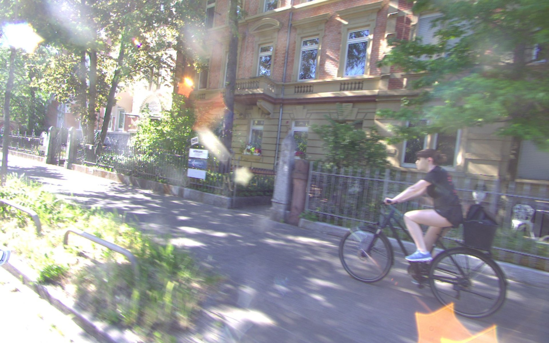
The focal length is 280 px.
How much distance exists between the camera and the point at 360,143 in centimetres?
635

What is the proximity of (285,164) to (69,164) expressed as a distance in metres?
12.3

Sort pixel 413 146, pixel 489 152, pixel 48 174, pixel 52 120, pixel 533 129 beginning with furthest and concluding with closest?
pixel 52 120
pixel 413 146
pixel 48 174
pixel 489 152
pixel 533 129

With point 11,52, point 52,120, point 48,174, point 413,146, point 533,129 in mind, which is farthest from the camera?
point 52,120

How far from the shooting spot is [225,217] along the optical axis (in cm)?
642

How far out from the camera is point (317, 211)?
7.14 meters

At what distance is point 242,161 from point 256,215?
26.5 feet

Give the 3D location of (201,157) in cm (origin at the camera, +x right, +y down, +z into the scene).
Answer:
(-218, -60, 830)

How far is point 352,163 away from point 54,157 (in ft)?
51.9

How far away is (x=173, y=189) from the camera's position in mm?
8929

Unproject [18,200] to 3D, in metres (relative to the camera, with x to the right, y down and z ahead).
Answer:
(-4.59, 0.37, 5.03)

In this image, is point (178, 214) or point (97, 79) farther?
point (97, 79)

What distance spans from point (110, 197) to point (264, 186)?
4.46 meters

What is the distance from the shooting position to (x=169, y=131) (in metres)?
12.4

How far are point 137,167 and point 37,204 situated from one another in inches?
263

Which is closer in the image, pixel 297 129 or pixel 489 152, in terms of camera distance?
pixel 489 152

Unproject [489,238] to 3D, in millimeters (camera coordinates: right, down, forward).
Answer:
(2131, 569, 2810)

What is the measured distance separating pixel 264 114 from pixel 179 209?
8362 mm

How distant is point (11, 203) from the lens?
16.3 feet

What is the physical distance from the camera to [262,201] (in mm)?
8962

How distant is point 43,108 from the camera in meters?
29.2

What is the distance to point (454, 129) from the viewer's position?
6.08 metres

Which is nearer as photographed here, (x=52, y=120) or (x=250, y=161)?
(x=250, y=161)
